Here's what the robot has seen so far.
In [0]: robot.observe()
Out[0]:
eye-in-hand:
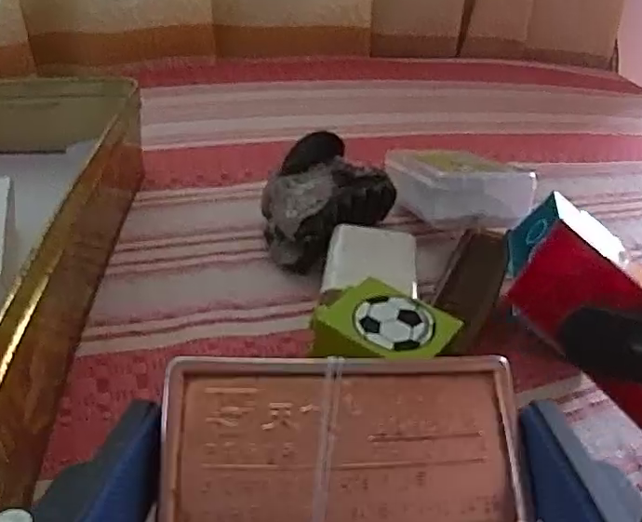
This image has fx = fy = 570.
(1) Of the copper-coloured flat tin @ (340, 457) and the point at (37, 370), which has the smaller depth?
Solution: The copper-coloured flat tin @ (340, 457).
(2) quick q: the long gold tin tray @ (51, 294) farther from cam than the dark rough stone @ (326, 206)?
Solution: Nope.
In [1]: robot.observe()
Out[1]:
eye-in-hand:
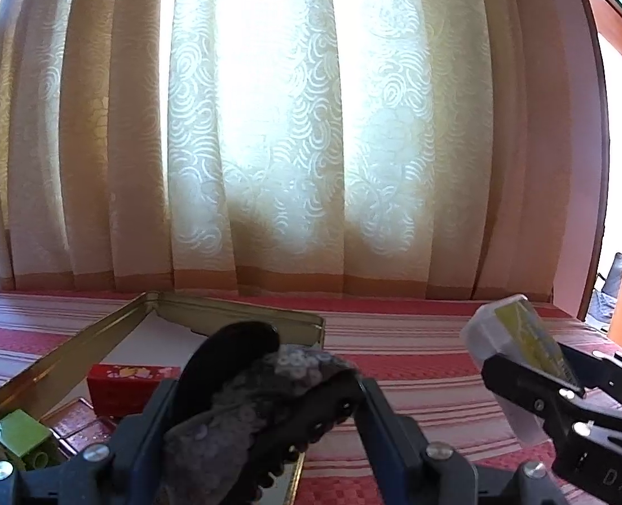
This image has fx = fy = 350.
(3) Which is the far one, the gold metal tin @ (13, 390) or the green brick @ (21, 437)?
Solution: The gold metal tin.
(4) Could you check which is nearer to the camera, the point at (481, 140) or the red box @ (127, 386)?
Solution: The red box @ (127, 386).
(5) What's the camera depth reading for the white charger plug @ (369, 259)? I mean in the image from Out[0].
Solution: 0.226 m.
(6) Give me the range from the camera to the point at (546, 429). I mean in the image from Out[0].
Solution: 0.099 m.
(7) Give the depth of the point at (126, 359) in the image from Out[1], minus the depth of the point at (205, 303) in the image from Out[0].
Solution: 0.046 m.
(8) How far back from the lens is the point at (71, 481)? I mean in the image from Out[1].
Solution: 0.050 m.
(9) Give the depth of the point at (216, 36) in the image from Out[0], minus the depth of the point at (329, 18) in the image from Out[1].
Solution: 0.081 m.
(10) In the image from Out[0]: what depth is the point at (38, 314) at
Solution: 0.159 m.
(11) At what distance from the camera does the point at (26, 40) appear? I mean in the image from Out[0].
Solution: 0.408 m.
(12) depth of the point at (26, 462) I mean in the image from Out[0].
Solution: 0.144 m.
